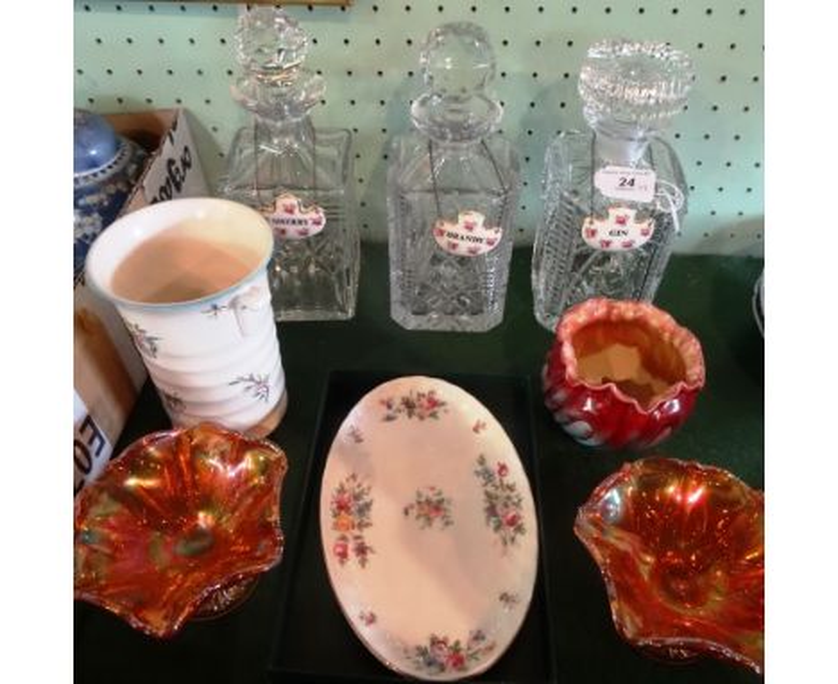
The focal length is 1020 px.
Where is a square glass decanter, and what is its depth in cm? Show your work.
Position in the image: (294, 172)
Opposite edges: (258, 8), (326, 319)
Size in pixels = √((326 - 258)² + (319 - 8)²) = 318 px
Real size ≈ 23.4 cm
Distance = focal length · real size / size in pixels = 1020 · 23.4 / 318 = 75.1 cm
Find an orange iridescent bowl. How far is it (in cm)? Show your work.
Position in the image: (179, 527)
Opposite edges: (77, 598), (280, 450)
Size in pixels = √((280 - 77)² + (598 - 450)²) = 251 px
Real size ≈ 16.3 cm
Distance = focal length · real size / size in pixels = 1020 · 16.3 / 251 = 66.2 cm
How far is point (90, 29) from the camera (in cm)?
74.0
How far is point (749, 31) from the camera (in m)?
0.721
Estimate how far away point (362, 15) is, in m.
0.722
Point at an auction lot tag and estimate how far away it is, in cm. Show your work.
Position in the image: (627, 183)
Opposite edges: (595, 178), (654, 187)
Size in pixels = √((654 - 595)² + (187 - 178)²) = 60 px
Real size ≈ 4.2 cm
Distance = focal length · real size / size in pixels = 1020 · 4.2 / 60 = 71.4 cm
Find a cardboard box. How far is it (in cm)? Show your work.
Position in the image: (102, 321)
Opposite edges: (74, 493), (171, 110)
Size in pixels = √((171 - 74)² + (493 - 110)²) = 395 px
Real size ≈ 27.5 cm
Distance = focal length · real size / size in pixels = 1020 · 27.5 / 395 = 71.0 cm
